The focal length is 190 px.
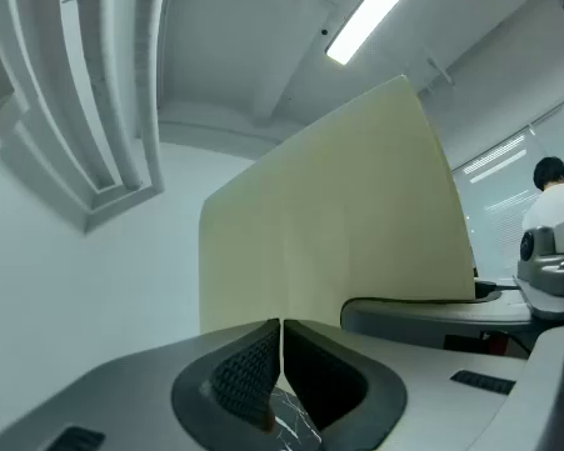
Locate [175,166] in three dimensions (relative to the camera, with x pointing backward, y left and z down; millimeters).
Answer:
(-1589, 988, -554)

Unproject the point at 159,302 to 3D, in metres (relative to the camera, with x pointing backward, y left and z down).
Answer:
(-1.135, 0.867, 0.544)

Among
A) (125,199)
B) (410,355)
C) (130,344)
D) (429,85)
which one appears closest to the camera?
(410,355)

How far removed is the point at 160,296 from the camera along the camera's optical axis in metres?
1.156

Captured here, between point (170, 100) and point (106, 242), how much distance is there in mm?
1950

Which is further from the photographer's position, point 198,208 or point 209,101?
point 209,101

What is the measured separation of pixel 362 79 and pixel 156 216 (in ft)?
9.289

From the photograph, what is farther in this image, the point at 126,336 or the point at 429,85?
the point at 429,85

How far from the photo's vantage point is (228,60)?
5.574 feet

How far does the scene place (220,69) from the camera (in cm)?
178.4

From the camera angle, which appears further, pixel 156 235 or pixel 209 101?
pixel 209 101

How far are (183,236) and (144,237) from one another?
0.303 m

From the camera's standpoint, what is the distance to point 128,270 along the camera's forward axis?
1.123 metres

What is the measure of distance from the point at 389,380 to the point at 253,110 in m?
2.796

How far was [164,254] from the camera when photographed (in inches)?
50.35

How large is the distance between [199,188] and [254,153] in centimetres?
87.5

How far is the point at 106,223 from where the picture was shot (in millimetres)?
1160

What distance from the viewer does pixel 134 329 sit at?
3.265 feet

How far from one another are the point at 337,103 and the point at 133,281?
3.115 m

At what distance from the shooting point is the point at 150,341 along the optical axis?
1.008 metres

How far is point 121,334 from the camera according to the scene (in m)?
0.944

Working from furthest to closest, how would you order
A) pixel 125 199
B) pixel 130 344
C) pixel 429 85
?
pixel 429 85 > pixel 125 199 > pixel 130 344

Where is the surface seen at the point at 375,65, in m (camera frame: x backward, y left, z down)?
(-1.797, -1.157, -1.998)
